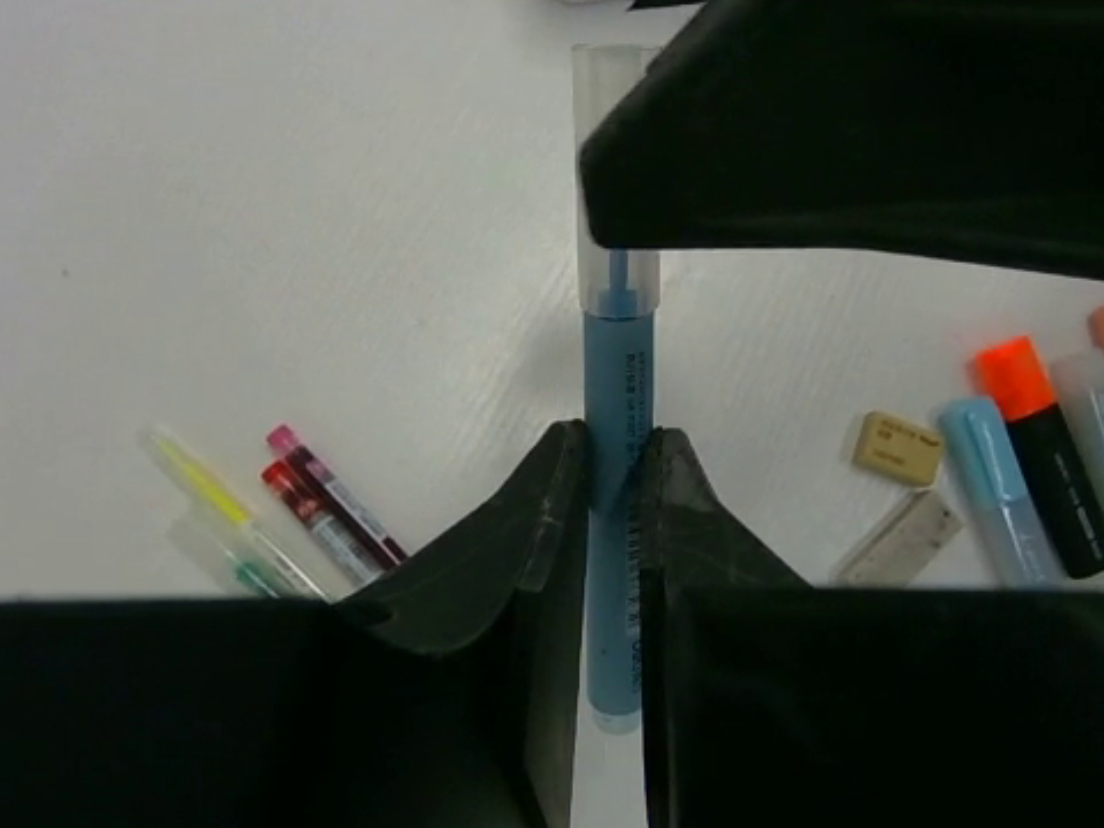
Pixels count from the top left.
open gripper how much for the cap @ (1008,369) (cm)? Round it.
3 centimeters

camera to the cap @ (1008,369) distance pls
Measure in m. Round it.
0.38 meters

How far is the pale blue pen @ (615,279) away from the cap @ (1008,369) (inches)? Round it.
12 inches

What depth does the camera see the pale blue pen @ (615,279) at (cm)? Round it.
13 centimeters

